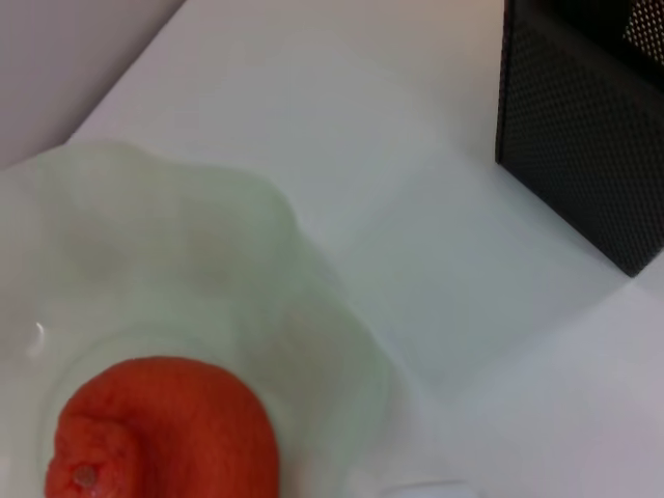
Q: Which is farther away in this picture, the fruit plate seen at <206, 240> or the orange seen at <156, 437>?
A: The fruit plate.
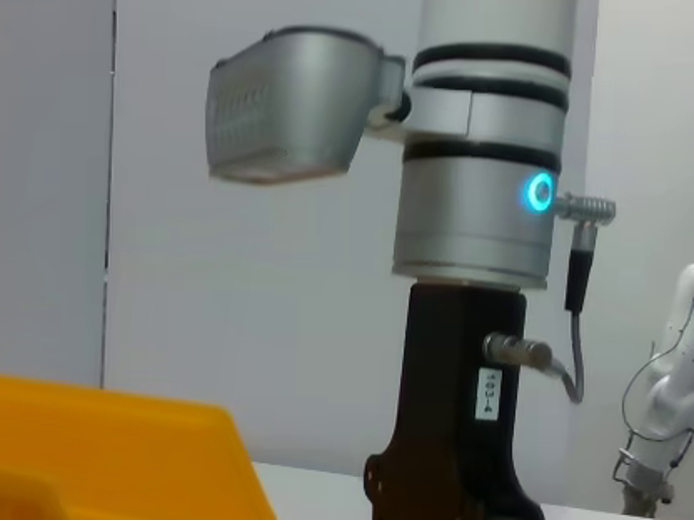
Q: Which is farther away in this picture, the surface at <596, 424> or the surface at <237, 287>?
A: The surface at <596, 424>.
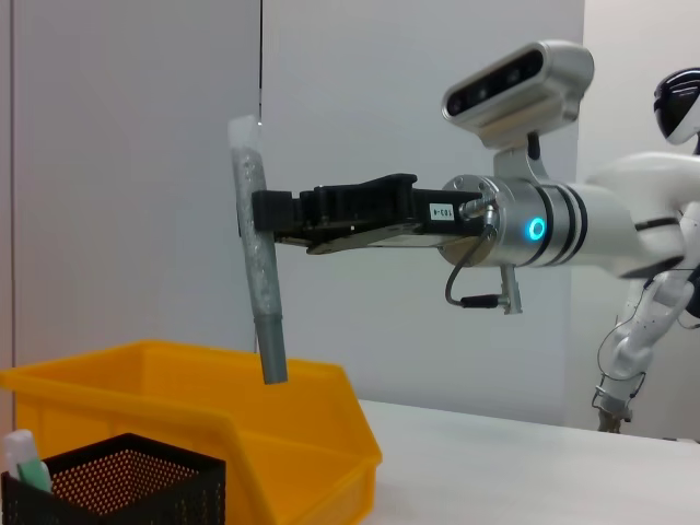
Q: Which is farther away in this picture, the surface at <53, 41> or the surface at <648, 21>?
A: The surface at <648, 21>.
